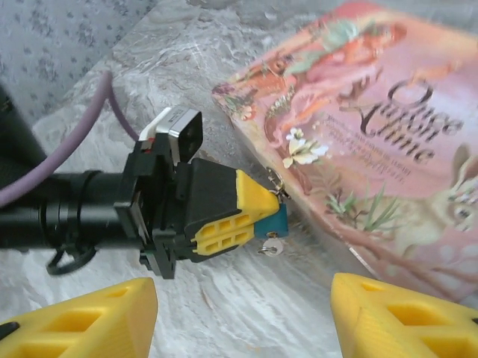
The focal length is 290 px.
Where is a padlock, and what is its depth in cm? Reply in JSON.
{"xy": [277, 221], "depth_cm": 21.7}
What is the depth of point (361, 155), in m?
0.192
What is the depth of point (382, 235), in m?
0.161
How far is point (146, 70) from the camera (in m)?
0.523
